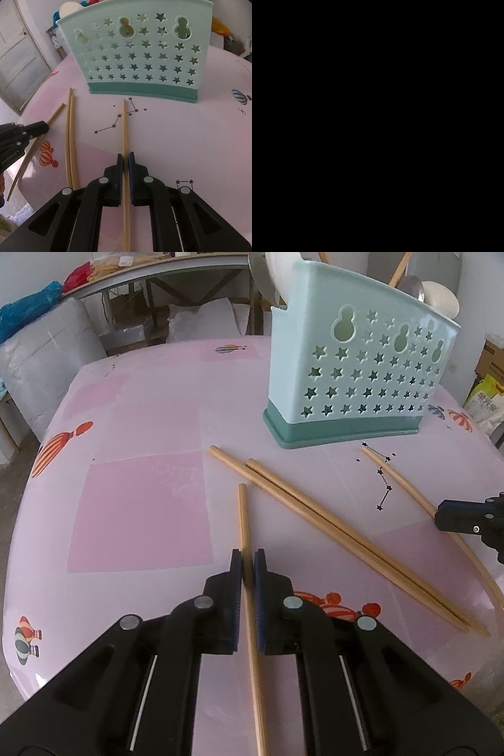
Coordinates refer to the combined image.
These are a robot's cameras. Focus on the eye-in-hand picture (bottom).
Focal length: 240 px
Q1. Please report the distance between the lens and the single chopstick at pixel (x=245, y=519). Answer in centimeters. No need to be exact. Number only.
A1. 14

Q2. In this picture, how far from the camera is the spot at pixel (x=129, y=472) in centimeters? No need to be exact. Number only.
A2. 16

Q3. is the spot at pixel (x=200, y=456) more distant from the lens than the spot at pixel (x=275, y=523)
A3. Yes

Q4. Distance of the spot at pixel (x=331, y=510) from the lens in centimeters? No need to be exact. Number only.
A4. 15

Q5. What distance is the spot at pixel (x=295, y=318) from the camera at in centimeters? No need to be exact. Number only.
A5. 11

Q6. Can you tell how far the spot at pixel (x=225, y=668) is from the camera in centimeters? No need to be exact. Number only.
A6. 9

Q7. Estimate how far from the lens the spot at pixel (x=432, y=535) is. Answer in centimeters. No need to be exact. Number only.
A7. 14

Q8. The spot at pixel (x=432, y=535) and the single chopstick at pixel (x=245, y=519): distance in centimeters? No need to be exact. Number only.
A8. 14

